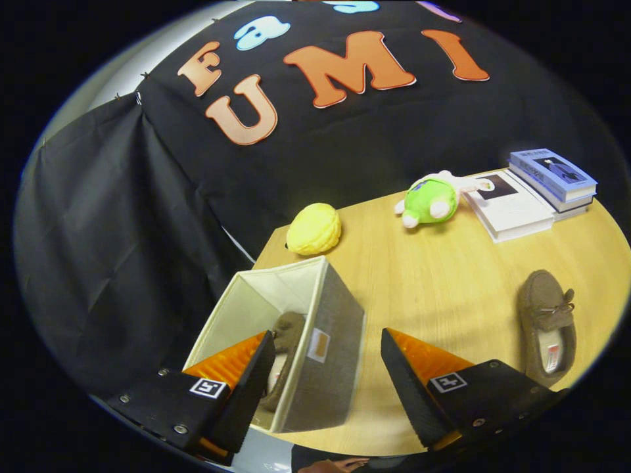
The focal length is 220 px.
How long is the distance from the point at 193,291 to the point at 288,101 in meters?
0.95

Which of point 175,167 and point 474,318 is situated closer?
point 474,318

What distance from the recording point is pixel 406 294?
34.8 centimetres

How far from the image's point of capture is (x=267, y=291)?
1.145 feet

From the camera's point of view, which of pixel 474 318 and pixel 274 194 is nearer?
pixel 474 318

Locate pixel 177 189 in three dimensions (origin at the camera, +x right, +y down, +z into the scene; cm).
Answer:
(-63.8, -25.4, 82.6)

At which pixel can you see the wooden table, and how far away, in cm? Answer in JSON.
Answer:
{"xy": [444, 276], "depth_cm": 33.4}

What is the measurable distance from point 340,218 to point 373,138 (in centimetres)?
33.5

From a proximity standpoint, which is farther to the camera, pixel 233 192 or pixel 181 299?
pixel 233 192

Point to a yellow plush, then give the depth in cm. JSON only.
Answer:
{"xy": [314, 228], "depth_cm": 54.1}

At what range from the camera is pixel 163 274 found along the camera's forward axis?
0.73 m

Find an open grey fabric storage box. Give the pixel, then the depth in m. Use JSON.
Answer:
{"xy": [329, 342], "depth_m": 0.214}

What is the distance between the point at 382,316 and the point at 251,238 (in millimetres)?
887

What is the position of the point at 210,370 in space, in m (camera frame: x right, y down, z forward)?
(-0.056, 0.079, 0.081)

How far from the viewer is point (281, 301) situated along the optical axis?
35.7 cm

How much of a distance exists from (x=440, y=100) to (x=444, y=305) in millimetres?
690

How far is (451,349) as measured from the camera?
21.6 centimetres

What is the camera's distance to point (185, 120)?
2.336 feet

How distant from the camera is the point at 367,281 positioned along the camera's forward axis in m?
0.43

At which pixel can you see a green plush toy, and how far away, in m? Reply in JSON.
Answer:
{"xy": [432, 200], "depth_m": 0.391}

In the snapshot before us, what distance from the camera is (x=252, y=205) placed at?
94.8cm
